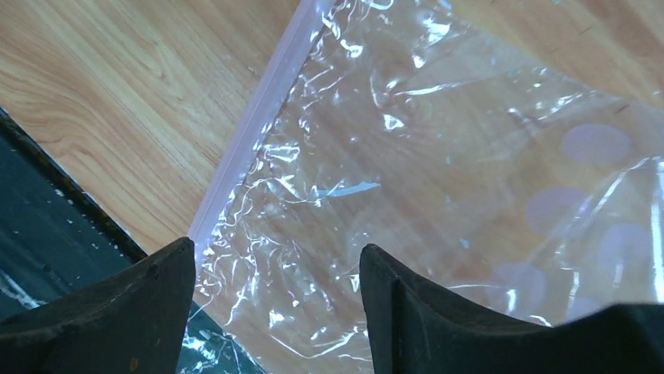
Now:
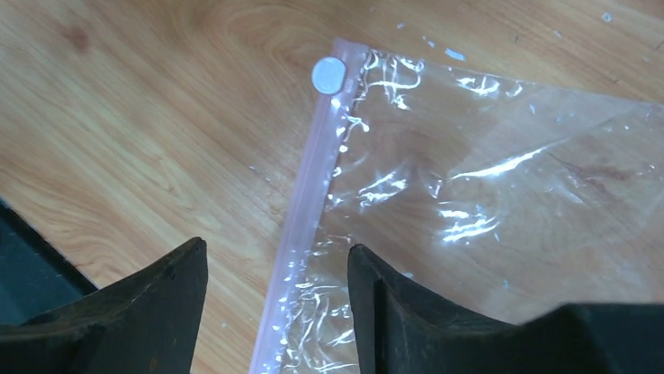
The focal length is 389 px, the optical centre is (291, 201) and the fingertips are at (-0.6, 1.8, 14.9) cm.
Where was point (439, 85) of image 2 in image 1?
[405, 11]
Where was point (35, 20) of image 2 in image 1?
out of view
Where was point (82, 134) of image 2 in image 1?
[68, 1]
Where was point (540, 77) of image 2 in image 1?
[503, 36]
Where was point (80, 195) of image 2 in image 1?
[54, 66]
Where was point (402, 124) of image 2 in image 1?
[368, 38]
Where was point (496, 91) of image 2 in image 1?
[446, 28]
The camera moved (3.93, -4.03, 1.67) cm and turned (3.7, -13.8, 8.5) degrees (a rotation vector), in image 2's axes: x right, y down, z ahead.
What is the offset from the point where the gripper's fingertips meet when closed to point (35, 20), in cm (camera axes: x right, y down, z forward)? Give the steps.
Same point in image 1: out of view, so can't triangulate
Depth ≈ 22.3 cm
Right of the camera ≈ -14.9 cm
Down from the camera ≈ -10.5 cm
From the fingertips = (right, down, depth) - fingertips = (-14.9, -10.5, 22.3) - (-0.6, 1.8, 14.9) = (-14.3, -12.3, 7.4) cm
Between the fingers? no
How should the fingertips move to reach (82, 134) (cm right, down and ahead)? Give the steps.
Same point in image 1: (68, 1)
Lens distortion: small
Corrected for the turn = (68, 1) rotated by (-3.7, 13.8, -8.5) degrees = (162, 74)
Shift in x = 162 - 82 = 80 px
Pixels from centre = 162 - 291 = -129 px
Depth = (focal length × move right - pixels from centre × move ahead) / shift = (389 × 3.93 - (-129) × 1.67) / 80 = (1528.77 - (-215.43)) / 80 = 1744.2 / 80 = 21.8 cm
Right of the camera = (x - centre x) × depth / focal length = (82 - 291) × 21.8 / 389 = -11.7 cm
Down from the camera = (y - centre y) × depth / focal length = (134 - 201) × 21.8 / 389 = -3.8 cm
From the fingertips = (right, down, depth) - fingertips = (-11.7, -3.8, 21.8) - (-0.6, 1.8, 14.9) = (-11.1, -5.6, 6.9) cm
Between the fingers? no
